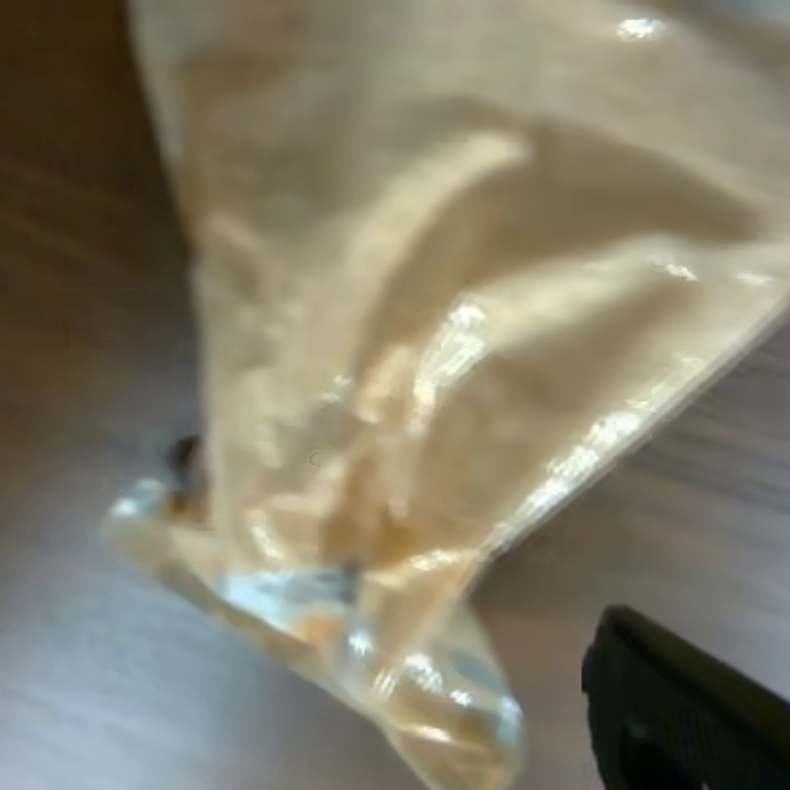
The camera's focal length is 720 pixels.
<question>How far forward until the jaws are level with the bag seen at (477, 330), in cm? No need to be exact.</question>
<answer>About 9 centimeters.</answer>
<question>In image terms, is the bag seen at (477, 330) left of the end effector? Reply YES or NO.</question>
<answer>NO.</answer>
